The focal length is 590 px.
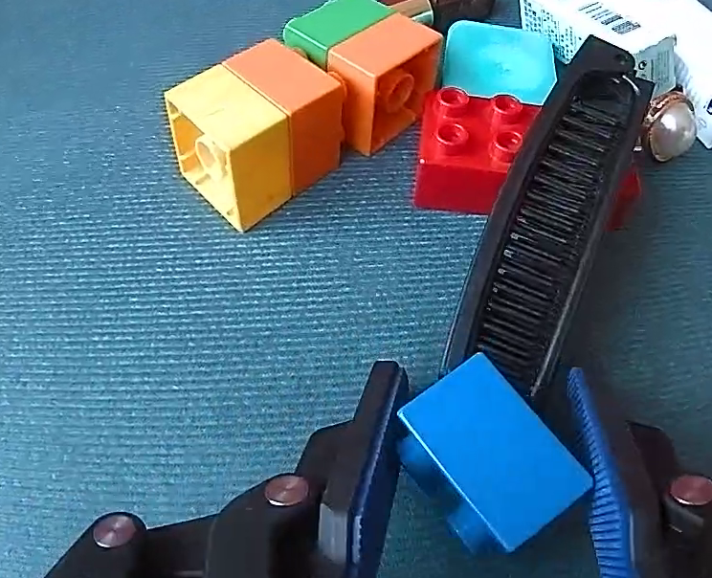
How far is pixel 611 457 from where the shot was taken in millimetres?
88

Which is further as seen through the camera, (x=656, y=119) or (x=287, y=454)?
(x=656, y=119)

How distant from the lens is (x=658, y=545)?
6.8cm

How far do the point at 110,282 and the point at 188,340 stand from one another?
31mm

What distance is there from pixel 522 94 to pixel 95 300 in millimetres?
146

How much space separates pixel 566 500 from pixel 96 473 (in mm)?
105

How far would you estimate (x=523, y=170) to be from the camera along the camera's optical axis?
0.422 feet

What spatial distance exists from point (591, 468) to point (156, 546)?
76mm

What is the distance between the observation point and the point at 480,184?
16.1cm

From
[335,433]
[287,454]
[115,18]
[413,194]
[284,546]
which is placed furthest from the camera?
[115,18]

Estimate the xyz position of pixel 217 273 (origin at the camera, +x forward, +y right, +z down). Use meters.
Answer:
(0.159, -0.038, -0.004)

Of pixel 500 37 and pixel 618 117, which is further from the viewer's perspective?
pixel 500 37

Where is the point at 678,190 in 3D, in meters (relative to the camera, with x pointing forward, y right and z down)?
(0.176, 0.109, -0.032)

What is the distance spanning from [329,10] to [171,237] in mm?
88

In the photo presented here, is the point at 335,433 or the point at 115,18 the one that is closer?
the point at 335,433

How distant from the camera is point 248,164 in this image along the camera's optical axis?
5.89 inches

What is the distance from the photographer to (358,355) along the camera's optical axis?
146 mm

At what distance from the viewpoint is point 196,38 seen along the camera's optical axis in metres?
0.219

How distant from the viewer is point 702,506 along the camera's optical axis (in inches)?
2.77

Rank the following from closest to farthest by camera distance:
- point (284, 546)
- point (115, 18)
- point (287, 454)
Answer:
point (284, 546) → point (287, 454) → point (115, 18)

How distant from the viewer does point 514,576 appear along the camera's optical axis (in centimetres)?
11.6

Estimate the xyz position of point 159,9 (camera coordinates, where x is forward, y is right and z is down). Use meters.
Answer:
(0.234, -0.094, -0.121)
